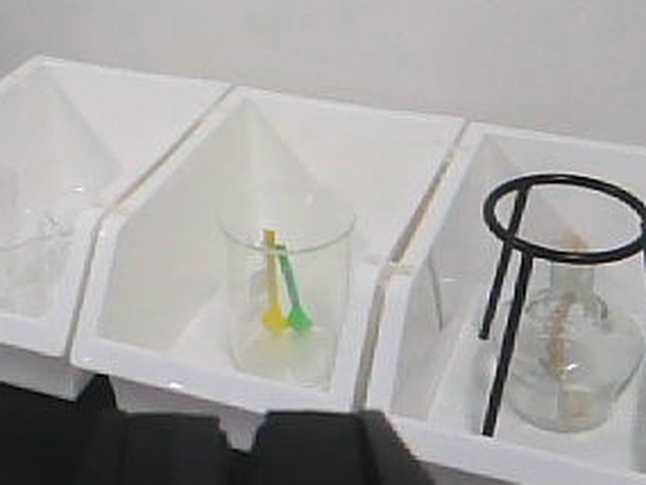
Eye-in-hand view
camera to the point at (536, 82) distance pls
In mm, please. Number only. 721
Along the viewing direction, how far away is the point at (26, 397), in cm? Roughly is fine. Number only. 64
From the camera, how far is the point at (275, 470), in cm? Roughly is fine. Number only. 11
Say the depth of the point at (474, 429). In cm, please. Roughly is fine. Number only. 60
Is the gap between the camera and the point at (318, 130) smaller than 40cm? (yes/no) No.
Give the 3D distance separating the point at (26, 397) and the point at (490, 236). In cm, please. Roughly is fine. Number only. 29
